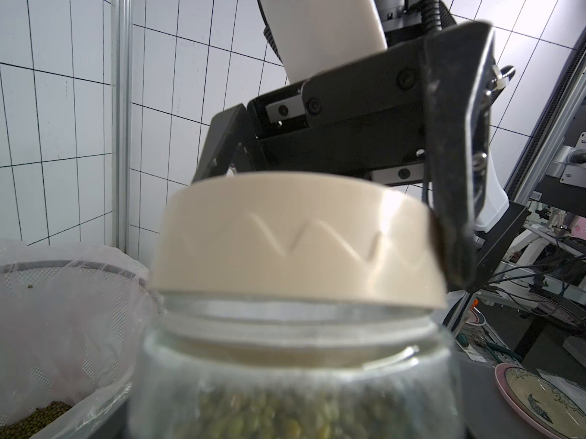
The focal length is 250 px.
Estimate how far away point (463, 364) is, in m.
0.694
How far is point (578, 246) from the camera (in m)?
0.587
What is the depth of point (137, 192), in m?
0.730
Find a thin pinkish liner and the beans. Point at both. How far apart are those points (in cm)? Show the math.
Thin pinkish liner: at (36, 323), depth ~ 30.2 cm
Beans: at (269, 412), depth ~ 4.2 cm
Gap across the image ~ 31.5 cm
Depth gap = 30.2 - 4.2 = 26.0 cm
Straight-line distance = sqrt(gap across the image**2 + depth gap**2) = sqrt(31.5**2 + 26.0**2) = 40.8 cm
